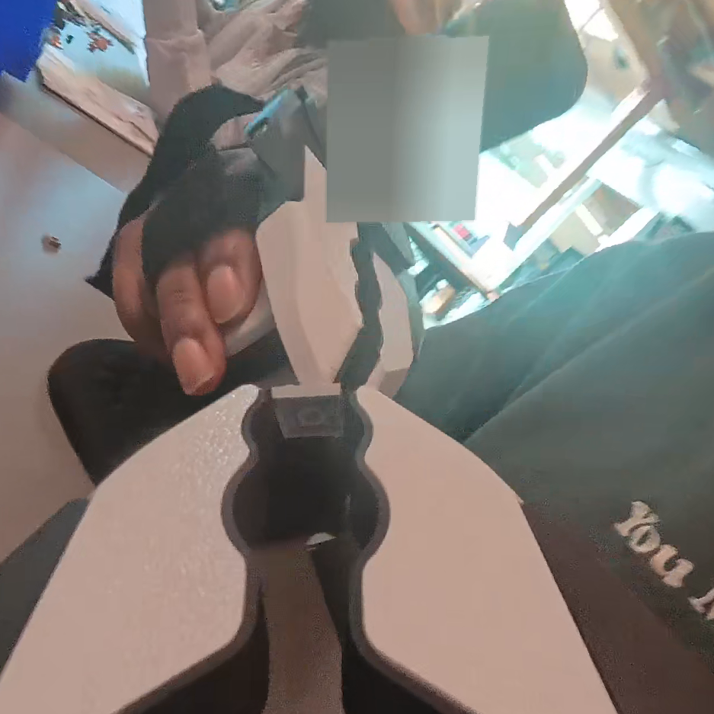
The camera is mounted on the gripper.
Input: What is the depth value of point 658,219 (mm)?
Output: 5323
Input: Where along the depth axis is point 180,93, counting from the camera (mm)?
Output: 888
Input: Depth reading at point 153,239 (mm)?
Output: 183
